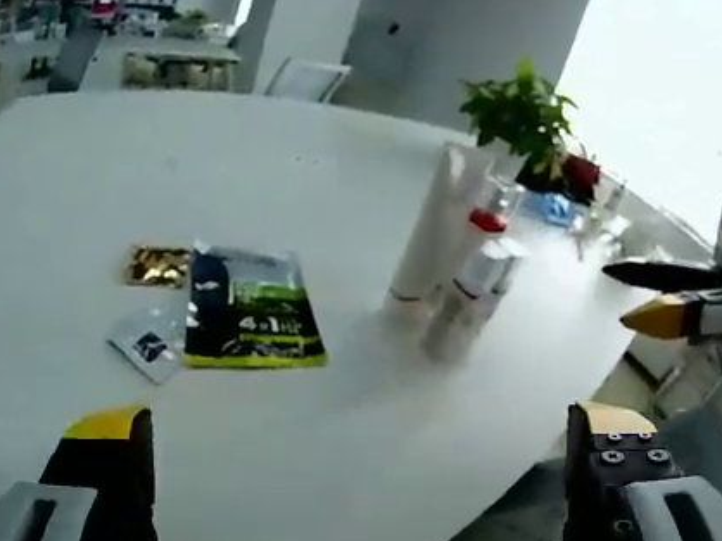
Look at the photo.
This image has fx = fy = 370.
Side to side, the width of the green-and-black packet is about 11.5 cm.
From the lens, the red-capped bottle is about 29.1 cm away.
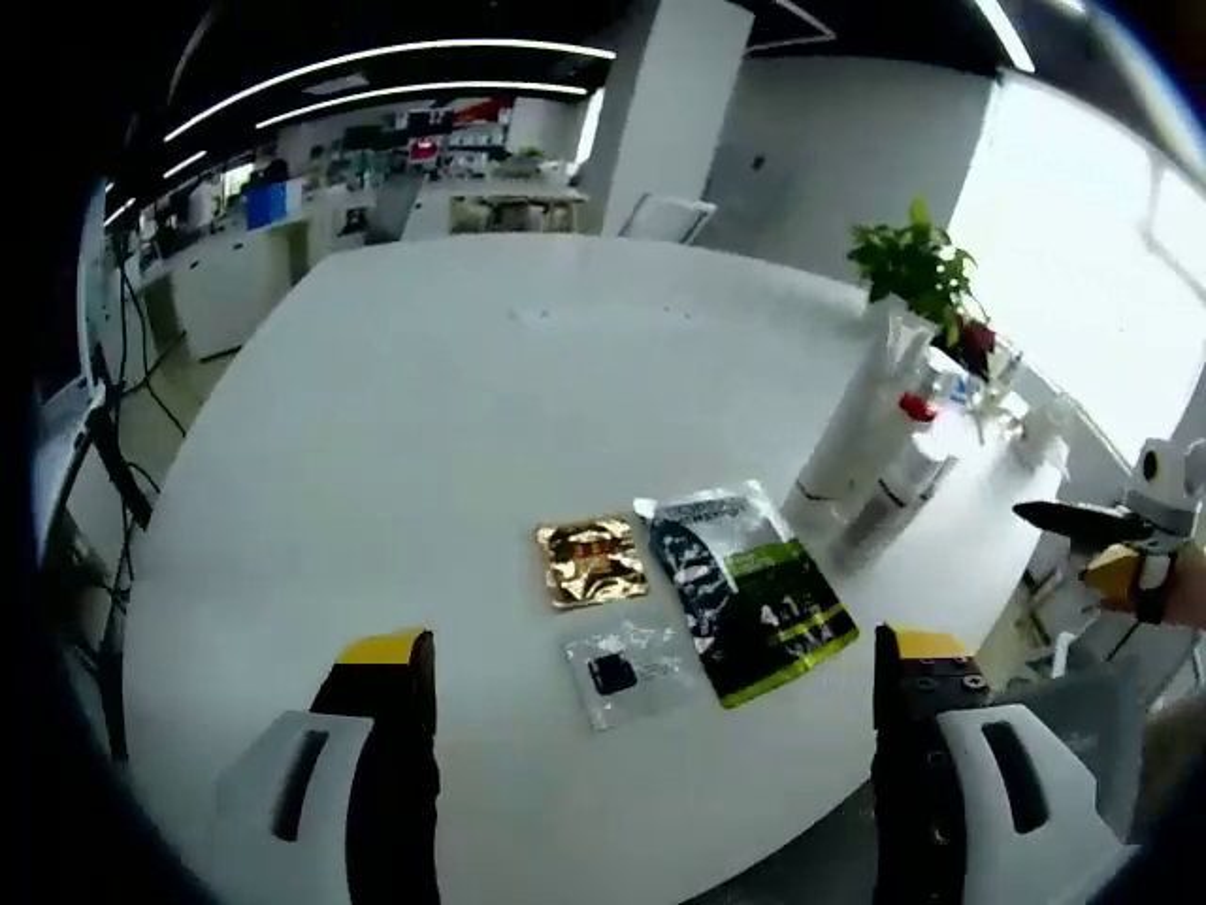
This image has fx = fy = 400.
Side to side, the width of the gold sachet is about 6.2 cm.
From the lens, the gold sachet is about 24.9 cm away.
